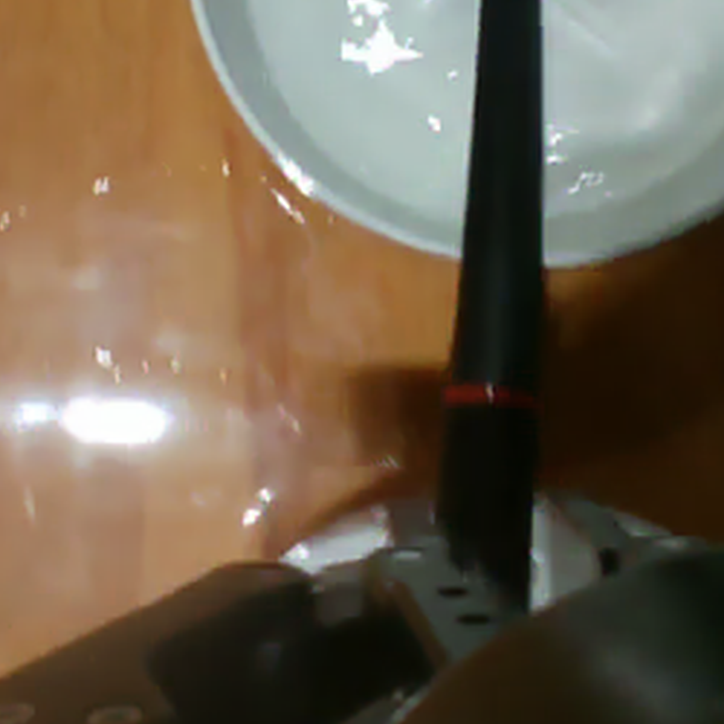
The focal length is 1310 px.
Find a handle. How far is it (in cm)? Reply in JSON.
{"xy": [490, 398], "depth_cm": 30.1}
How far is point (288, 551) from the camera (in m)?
0.407
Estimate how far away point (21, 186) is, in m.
0.417
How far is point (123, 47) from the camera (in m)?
0.419
